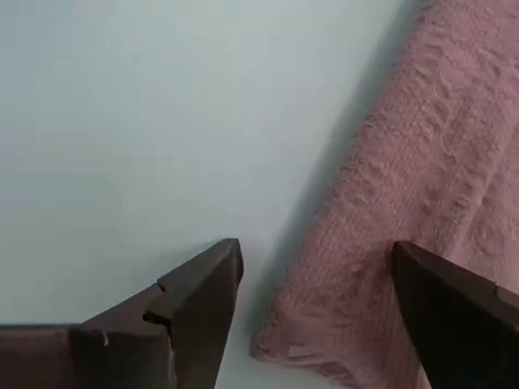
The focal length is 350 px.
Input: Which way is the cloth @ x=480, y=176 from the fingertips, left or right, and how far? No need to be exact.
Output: 6 cm to the right, more or less.
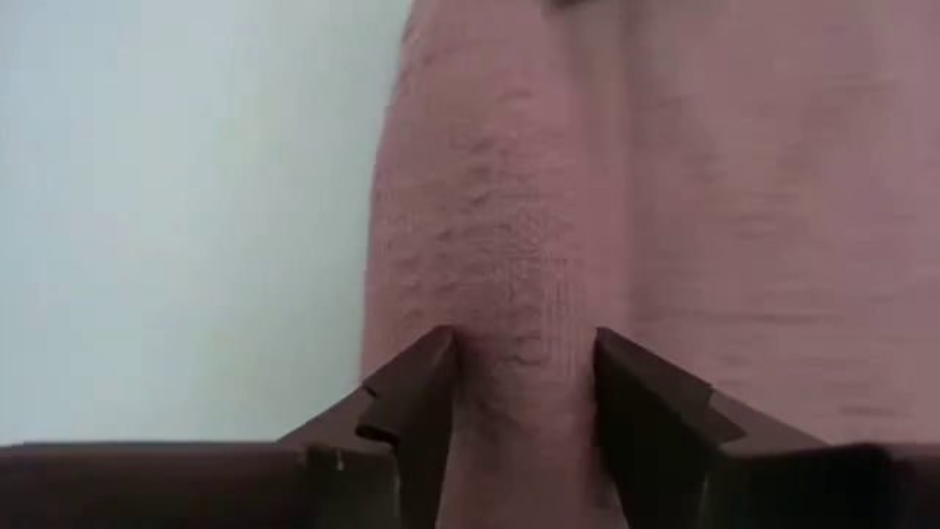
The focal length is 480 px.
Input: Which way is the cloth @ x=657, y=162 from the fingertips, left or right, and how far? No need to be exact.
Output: 5 cm to the right, more or less.
